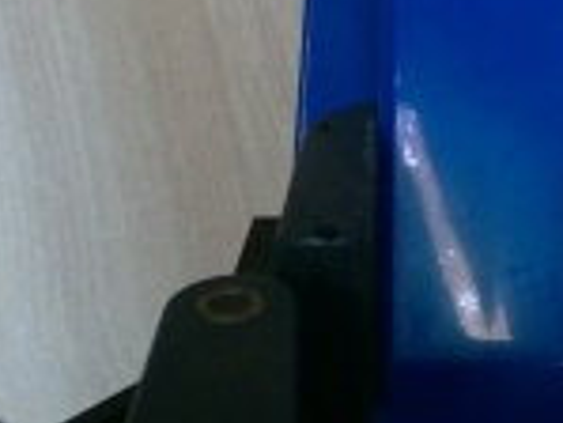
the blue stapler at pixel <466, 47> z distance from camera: 9.0 cm
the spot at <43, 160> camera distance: 15.7 cm
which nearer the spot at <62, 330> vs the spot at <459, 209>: the spot at <459, 209>
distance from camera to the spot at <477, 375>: 8.2 cm
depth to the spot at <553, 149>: 8.7 cm
